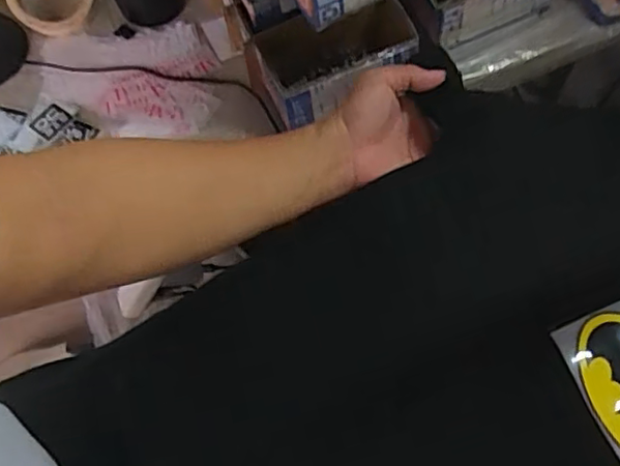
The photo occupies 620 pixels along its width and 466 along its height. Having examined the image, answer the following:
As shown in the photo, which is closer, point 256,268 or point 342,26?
point 256,268

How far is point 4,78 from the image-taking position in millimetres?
786

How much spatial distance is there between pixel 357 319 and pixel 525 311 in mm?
127

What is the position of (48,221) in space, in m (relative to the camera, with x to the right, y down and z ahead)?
(-0.143, -0.006, 0.359)

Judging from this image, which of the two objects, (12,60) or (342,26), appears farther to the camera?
(12,60)

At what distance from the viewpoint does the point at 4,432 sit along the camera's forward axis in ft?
1.107

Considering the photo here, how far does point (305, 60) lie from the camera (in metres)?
0.694

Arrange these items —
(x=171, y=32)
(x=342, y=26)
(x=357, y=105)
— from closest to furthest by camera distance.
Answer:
(x=357, y=105) → (x=342, y=26) → (x=171, y=32)

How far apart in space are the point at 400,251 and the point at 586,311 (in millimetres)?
148

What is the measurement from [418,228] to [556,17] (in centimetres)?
41.1

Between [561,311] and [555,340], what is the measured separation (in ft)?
0.074

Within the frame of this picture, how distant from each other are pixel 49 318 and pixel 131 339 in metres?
0.740

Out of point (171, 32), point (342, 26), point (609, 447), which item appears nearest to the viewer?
point (609, 447)

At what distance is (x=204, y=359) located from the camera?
465 mm

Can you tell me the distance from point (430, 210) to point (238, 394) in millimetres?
200

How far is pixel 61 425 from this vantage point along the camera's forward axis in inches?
17.36

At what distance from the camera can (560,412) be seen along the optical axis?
0.437 m

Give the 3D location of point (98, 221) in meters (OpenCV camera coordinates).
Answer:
(-0.123, -0.007, 0.380)

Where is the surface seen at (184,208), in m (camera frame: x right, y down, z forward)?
(-0.081, -0.015, 0.417)

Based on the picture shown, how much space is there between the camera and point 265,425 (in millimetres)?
448

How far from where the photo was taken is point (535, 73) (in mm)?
738

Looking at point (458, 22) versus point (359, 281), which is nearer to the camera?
point (359, 281)

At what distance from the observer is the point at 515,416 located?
438 millimetres
